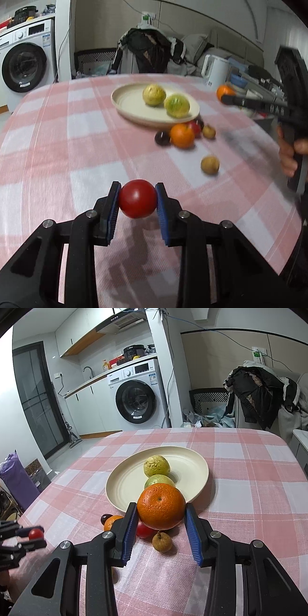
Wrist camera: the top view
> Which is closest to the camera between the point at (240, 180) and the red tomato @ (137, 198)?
red tomato @ (137, 198)
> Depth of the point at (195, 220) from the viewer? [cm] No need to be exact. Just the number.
7
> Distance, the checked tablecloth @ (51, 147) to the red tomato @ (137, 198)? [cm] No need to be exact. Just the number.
19
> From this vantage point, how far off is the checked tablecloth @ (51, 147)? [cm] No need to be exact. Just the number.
20
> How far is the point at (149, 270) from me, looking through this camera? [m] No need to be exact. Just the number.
0.11
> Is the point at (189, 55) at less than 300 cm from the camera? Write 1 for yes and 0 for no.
1
